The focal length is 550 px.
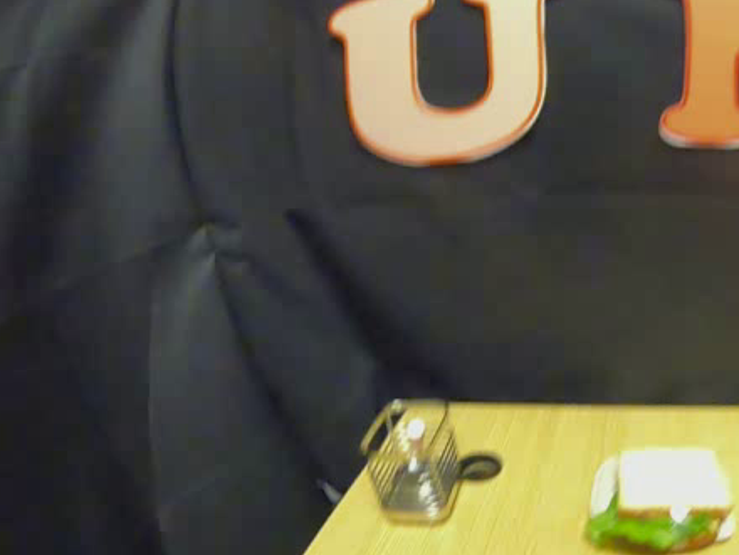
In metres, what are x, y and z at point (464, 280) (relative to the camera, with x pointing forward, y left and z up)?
(0.746, -0.132, -0.004)

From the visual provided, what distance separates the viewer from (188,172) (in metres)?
0.859

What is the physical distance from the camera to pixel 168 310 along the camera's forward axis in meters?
0.805

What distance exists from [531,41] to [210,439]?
789mm

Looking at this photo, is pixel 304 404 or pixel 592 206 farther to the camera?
pixel 304 404

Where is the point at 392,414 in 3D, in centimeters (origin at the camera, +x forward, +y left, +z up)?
(54.9, -2.0, -16.0)

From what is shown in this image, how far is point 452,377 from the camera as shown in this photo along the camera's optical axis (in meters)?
0.810

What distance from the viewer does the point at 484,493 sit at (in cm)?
49.9

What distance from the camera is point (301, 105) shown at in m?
0.810

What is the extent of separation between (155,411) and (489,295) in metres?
0.532

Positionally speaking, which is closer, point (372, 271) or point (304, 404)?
point (372, 271)

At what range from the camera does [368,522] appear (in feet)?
1.621

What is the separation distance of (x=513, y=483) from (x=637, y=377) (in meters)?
0.291

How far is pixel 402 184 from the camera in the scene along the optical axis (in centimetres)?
75.6

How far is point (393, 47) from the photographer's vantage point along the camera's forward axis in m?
0.709

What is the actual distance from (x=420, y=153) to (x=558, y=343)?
359mm

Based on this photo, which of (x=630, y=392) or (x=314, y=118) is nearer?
(x=630, y=392)
